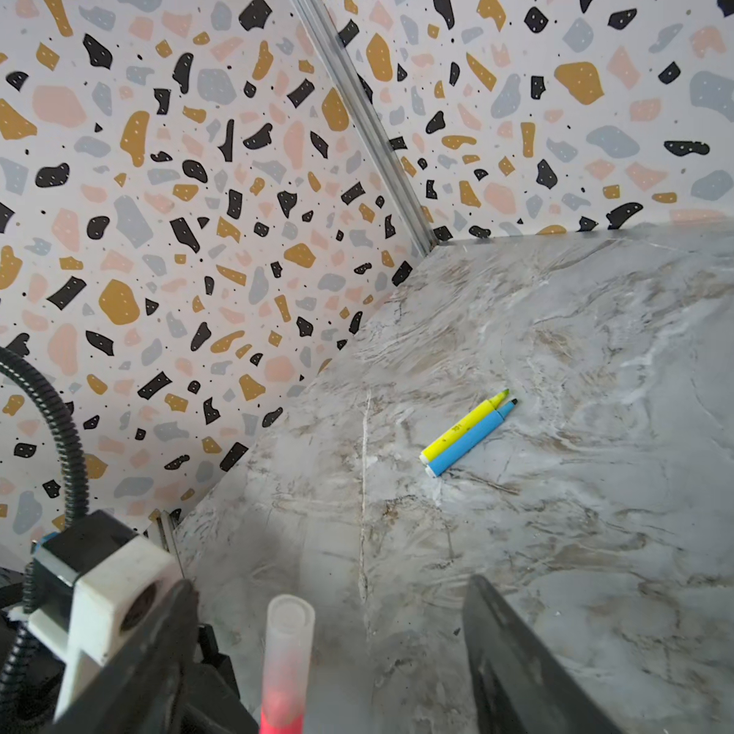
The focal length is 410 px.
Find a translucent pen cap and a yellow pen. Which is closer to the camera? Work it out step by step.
Translucent pen cap: at (287, 615), depth ≈ 13.0 cm
Yellow pen: at (495, 401), depth ≈ 46.4 cm
Depths: 13.0 < 46.4
Closer to the camera: translucent pen cap
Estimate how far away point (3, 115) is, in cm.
55.8
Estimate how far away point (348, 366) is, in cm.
72.1
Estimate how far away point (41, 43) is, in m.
0.564
